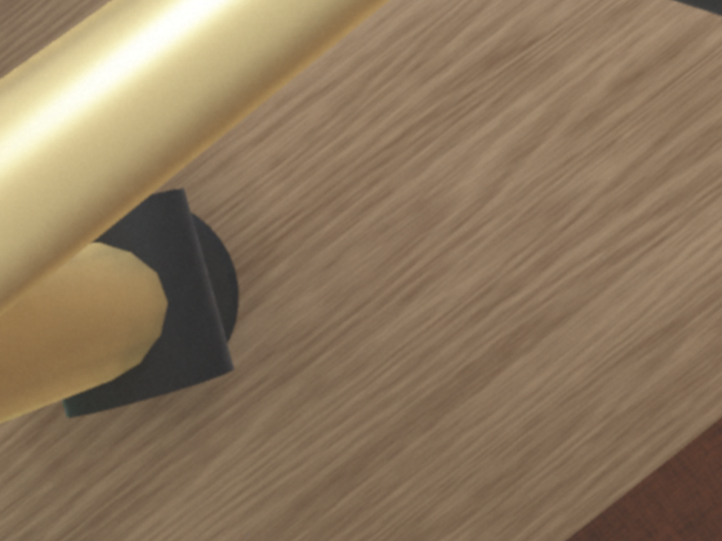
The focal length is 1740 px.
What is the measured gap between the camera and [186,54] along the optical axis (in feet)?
1.785

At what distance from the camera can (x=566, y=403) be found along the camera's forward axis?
909 millimetres

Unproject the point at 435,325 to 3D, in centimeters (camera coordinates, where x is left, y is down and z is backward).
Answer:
(-3.8, 2.8, -90.4)

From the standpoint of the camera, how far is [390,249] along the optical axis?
902 millimetres

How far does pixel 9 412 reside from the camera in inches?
23.78

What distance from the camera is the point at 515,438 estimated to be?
90.7 centimetres

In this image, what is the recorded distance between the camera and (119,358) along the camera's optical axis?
68.7 cm

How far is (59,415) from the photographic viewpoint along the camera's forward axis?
891 millimetres

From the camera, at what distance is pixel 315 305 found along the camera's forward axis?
2.952 ft

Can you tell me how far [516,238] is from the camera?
35.71 inches
